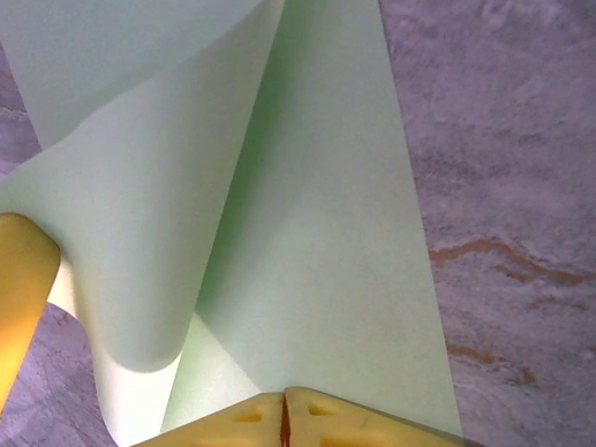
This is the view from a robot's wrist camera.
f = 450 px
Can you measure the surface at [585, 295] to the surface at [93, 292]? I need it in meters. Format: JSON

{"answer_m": 0.091}

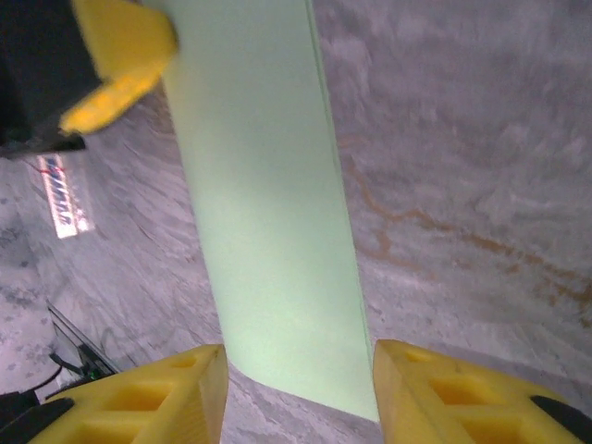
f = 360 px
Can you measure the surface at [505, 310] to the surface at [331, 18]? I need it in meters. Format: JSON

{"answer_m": 0.095}

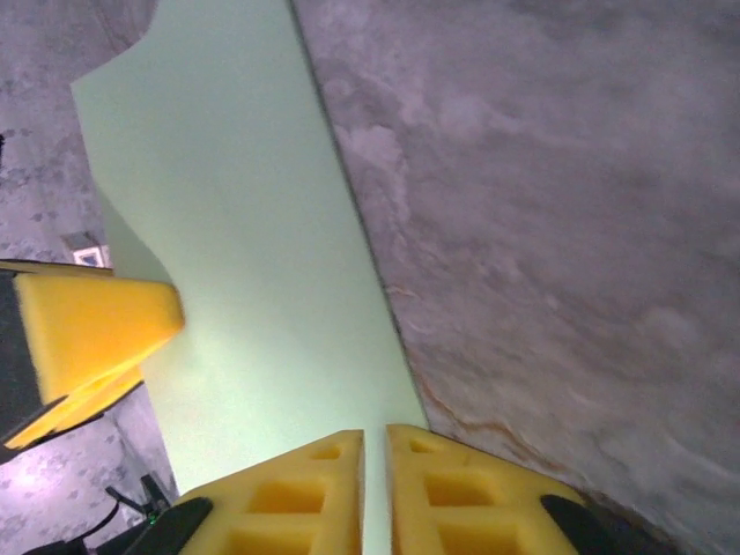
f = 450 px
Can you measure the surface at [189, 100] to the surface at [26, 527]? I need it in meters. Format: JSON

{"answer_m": 0.779}

